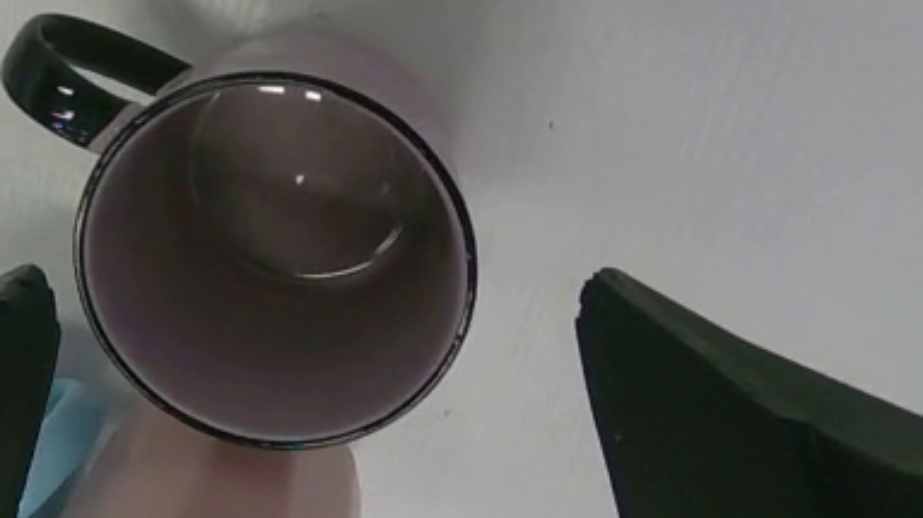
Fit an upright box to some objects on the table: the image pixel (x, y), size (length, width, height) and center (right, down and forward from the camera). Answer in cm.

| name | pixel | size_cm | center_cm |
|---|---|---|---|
| purple mug | [275, 246] | [10.6, 8.8, 8.6] | [-4.7, -2.2, 23.8] |

